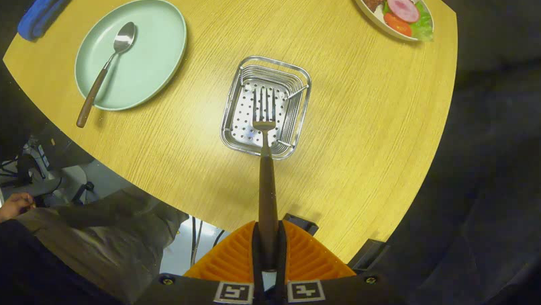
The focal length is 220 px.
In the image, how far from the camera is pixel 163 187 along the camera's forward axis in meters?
0.286

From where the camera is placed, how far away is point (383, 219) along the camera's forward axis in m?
0.326

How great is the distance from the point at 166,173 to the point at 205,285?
24.7 centimetres

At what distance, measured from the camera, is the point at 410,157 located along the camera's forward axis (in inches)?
12.84

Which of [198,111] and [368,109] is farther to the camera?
[368,109]

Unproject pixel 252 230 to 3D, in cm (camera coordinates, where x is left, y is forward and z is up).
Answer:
(1.1, 13.1, -5.6)

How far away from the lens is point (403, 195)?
32.8cm

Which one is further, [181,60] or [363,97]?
[363,97]

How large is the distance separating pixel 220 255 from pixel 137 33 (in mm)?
371

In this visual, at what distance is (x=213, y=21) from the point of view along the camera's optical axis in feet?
0.904

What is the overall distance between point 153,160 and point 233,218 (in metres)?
0.148

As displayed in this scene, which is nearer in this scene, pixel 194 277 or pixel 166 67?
pixel 194 277

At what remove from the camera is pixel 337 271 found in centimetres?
8.6

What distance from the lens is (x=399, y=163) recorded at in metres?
0.324

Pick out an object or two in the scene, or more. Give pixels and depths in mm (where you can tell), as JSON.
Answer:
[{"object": "brown wooden handle", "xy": [107, 69], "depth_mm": 248}, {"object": "folded blue cloth", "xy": [46, 9]}, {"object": "steel fork", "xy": [266, 155]}, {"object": "rectangular wire cutlery holder", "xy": [243, 115]}, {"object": "round pale-green plate", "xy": [152, 32], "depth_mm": 260}]

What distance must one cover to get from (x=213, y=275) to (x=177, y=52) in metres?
0.304

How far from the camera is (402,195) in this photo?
0.328 meters

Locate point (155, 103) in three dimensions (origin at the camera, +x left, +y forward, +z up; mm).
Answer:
(164, 276, 77)
